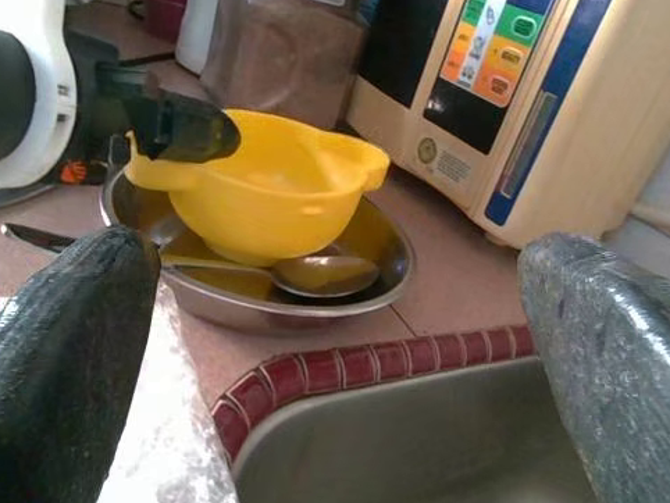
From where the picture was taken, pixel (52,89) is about 0.183 metres away.
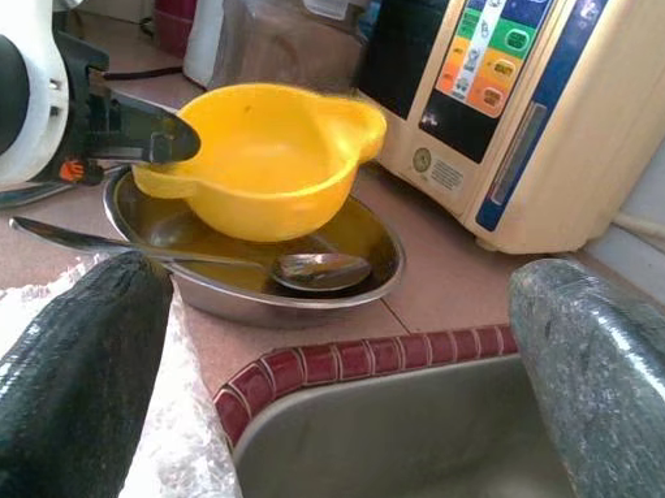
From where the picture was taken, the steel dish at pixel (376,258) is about 0.300 metres away.
